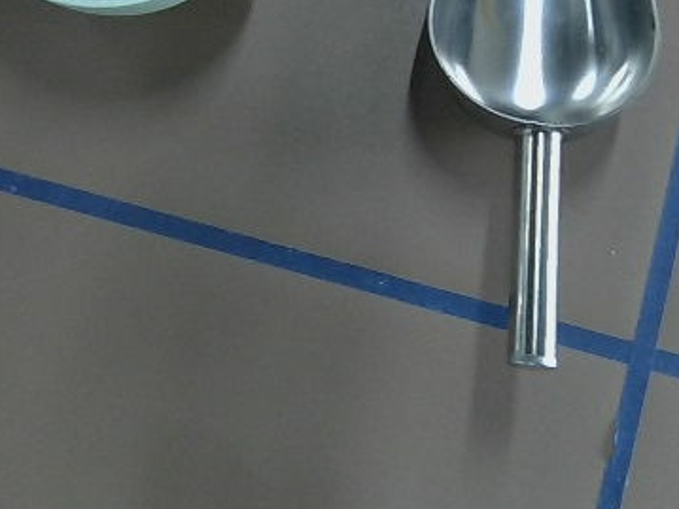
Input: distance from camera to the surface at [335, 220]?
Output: 393 mm
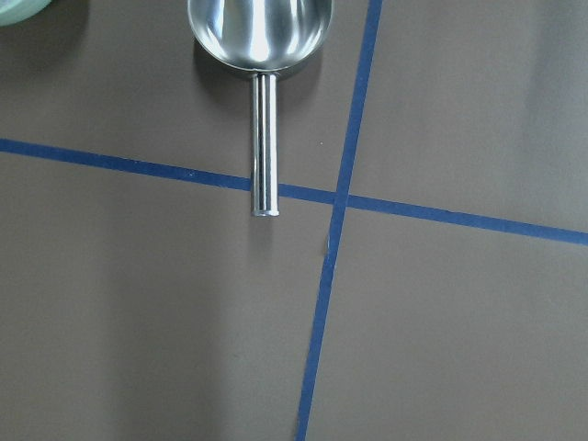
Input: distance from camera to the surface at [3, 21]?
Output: 271 mm
